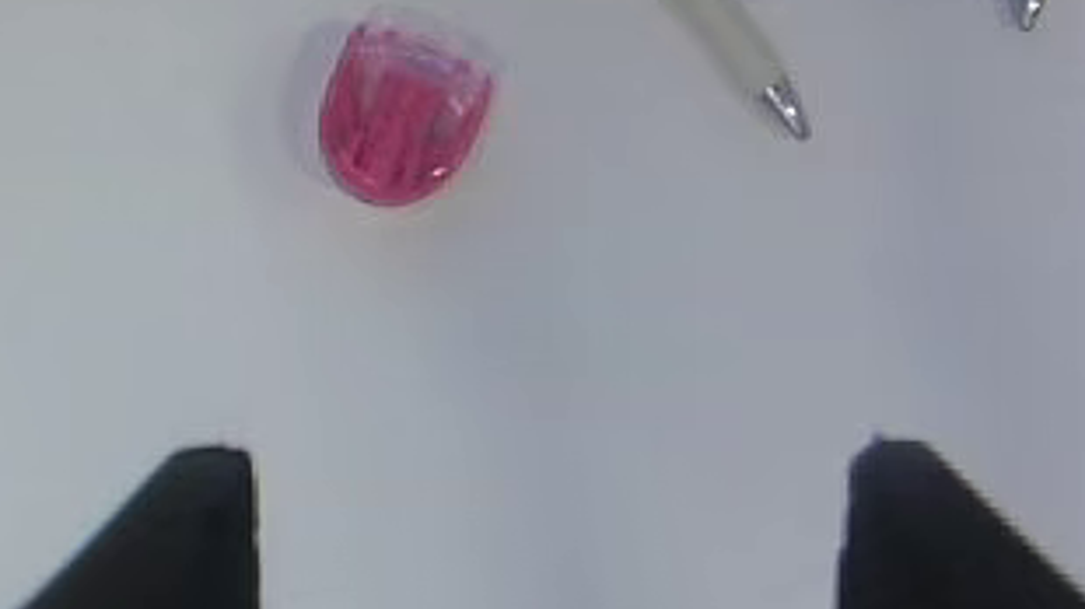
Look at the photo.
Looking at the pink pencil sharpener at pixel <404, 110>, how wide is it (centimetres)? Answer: 3.7
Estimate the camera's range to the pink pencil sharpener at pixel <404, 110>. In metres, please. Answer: 0.398
